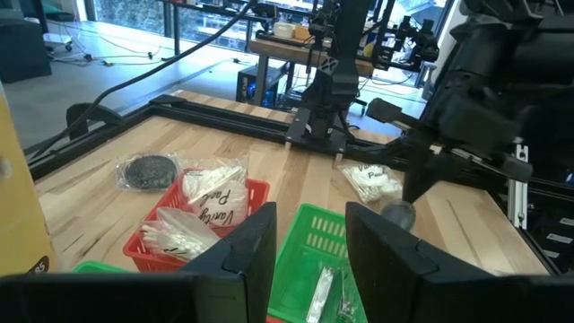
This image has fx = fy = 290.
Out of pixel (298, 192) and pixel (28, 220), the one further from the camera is pixel (298, 192).
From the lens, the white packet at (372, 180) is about 49 cm away.
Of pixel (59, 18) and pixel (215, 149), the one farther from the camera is pixel (59, 18).
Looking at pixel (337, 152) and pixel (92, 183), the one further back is pixel (337, 152).
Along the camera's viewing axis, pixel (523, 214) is 50 cm out.
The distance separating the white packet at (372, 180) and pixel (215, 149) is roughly 30 cm.
